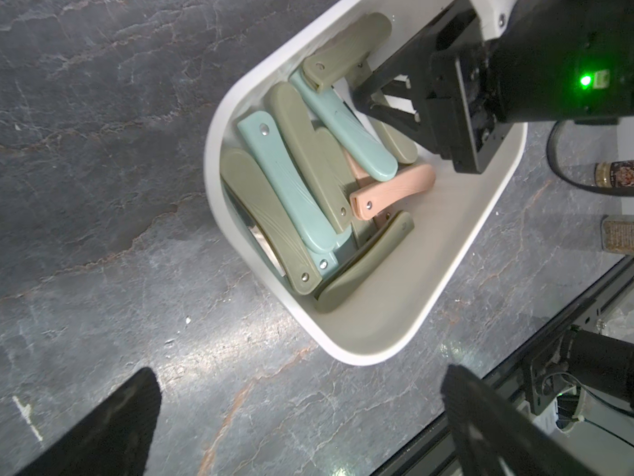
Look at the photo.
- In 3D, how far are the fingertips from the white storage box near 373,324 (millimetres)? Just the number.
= 107
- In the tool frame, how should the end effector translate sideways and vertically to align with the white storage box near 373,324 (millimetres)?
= 47 right and 59 down
